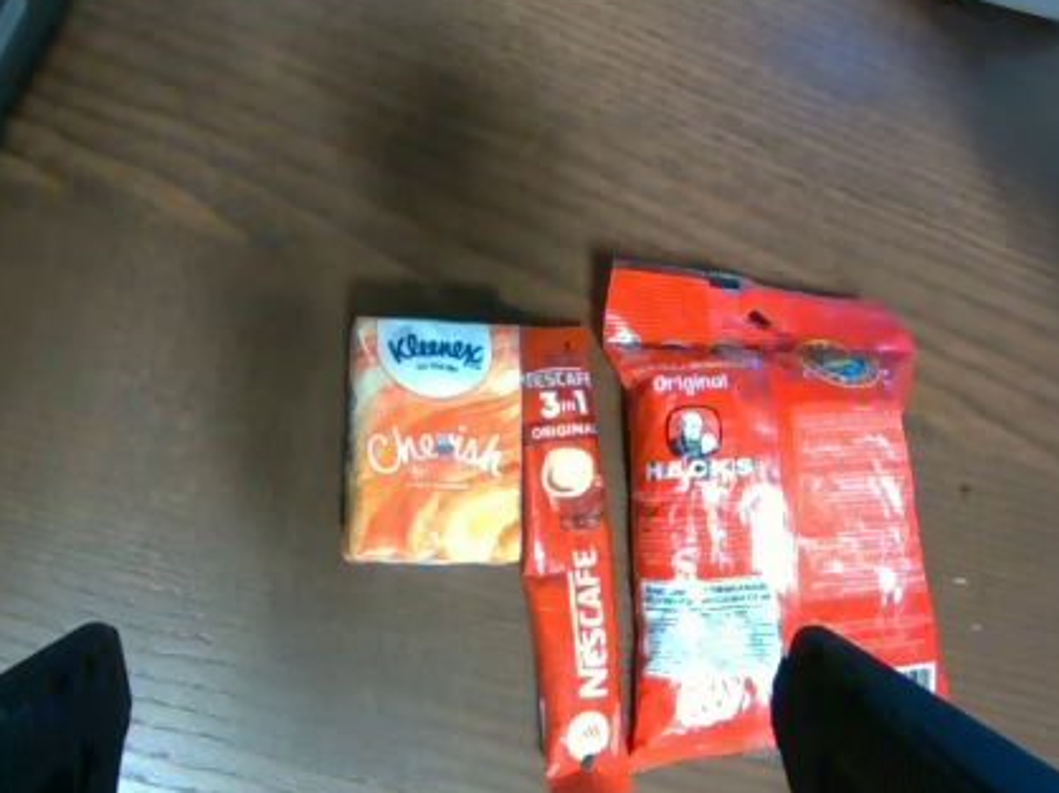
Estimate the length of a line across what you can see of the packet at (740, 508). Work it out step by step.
True size ≈ 9.2 cm
Endpoints: (633, 515), (914, 497)
Size in the image = √((914 − 633)² + (515 − 497)²) = 282 px
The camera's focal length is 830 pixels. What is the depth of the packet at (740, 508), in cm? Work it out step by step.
Distance = focal length × true size ÷ size in the image = 830 × 9.2 ÷ 282 = 27.1 cm
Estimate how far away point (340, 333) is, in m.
0.28
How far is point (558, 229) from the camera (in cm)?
30.3
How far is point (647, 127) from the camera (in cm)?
32.0
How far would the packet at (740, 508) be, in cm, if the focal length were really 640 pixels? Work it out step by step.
Distance = focal length × true size ÷ size in the image = 640 × 9.2 ÷ 282 = 20.9 cm
